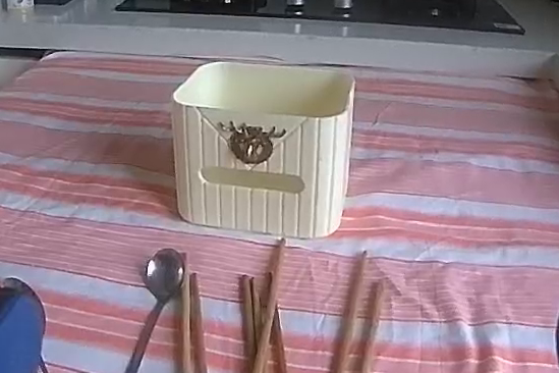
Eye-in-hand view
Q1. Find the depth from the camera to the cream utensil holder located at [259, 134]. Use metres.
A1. approximately 0.541 metres

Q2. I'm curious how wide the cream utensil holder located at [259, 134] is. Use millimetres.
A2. approximately 158 millimetres

